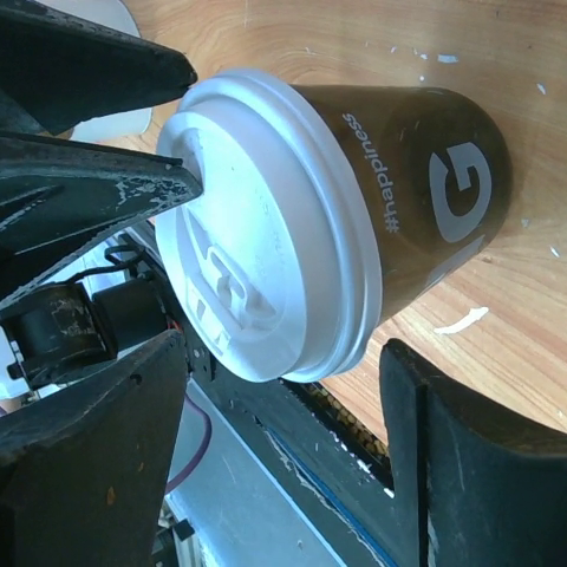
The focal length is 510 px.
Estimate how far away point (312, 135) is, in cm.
11.6
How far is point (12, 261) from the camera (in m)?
0.154
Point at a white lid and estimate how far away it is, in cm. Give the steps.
Pixel: (267, 245)
Edge pixels: (210, 79), (315, 379)
Size in the image = sqrt((315 - 210)^2 + (379 - 79)^2) = 318 px
Real size: about 8.4 cm
Depth = focal length * real size / size in the image = 510 * 8.4 / 318 = 13.5 cm
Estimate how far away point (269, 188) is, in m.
0.114
